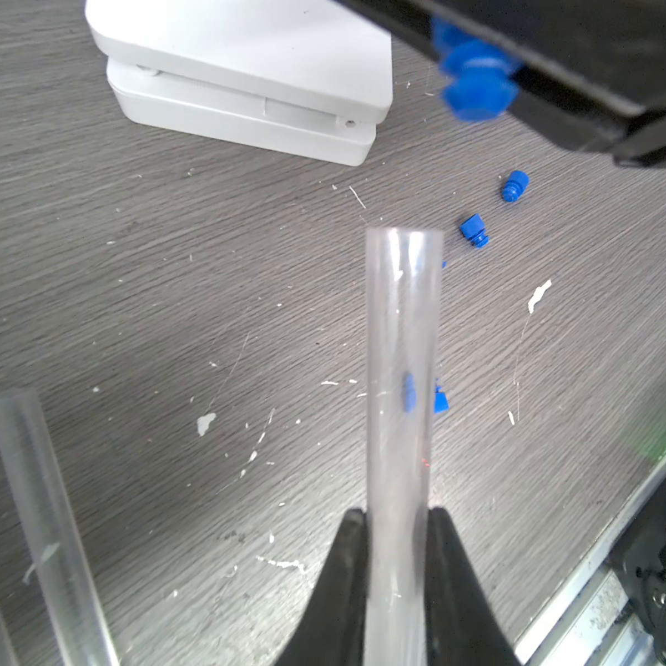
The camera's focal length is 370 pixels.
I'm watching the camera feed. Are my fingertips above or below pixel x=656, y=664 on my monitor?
above
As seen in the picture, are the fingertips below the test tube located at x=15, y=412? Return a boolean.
true
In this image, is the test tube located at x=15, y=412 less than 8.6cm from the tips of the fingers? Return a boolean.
false
